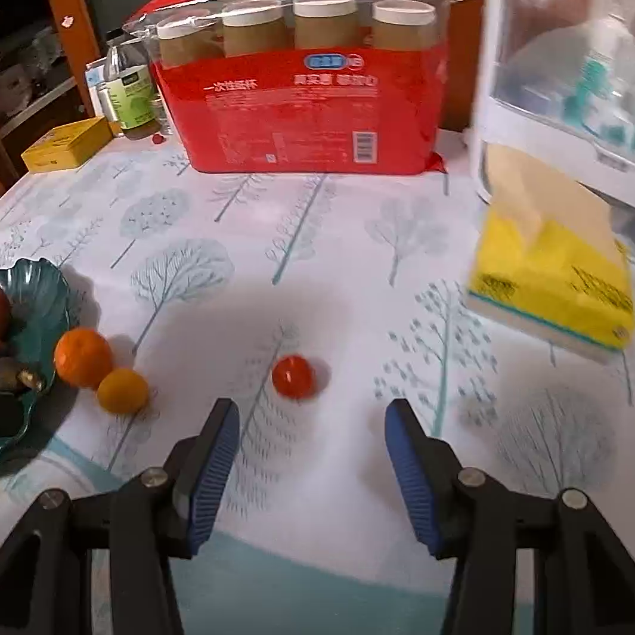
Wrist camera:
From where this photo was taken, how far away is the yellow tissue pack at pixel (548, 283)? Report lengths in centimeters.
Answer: 20.3 cm
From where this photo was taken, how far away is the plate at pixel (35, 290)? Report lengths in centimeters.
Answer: 29.5 cm
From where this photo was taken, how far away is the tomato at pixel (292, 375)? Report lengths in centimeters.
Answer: 21.5 cm
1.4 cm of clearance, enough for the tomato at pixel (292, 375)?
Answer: no
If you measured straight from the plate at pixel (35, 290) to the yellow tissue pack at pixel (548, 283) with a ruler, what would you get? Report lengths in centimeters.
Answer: 44.8 cm
